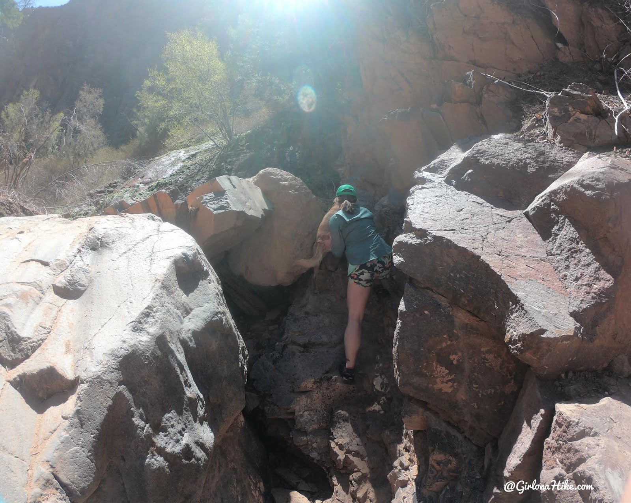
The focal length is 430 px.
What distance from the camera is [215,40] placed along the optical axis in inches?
465

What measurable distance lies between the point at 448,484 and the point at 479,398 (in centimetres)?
57

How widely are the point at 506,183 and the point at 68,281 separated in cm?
280

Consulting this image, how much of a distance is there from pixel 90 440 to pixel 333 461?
82.5 inches

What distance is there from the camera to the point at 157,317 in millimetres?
2328

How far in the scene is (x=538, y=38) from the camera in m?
4.23

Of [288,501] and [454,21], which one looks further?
[454,21]

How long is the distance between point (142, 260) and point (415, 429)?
6.83ft

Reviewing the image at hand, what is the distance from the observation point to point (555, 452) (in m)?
1.93

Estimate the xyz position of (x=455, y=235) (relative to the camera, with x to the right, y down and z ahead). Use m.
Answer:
(0.85, -0.10, 2.65)

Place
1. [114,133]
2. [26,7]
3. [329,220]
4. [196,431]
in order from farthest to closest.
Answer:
[26,7]
[114,133]
[329,220]
[196,431]

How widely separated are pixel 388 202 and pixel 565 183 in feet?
6.54

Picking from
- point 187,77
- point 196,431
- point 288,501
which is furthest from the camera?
point 187,77

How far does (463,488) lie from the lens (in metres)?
2.52

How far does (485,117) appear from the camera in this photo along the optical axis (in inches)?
156

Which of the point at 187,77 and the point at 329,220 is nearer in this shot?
the point at 329,220

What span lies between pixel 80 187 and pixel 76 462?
7244mm

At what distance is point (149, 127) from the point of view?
1343 cm

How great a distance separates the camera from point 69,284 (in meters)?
2.40

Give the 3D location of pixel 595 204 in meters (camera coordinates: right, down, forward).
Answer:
(1.45, -0.24, 2.25)

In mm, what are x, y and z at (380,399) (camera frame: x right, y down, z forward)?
(518, 1183, 3471)

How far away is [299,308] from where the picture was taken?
165 inches

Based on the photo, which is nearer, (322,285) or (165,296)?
(165,296)
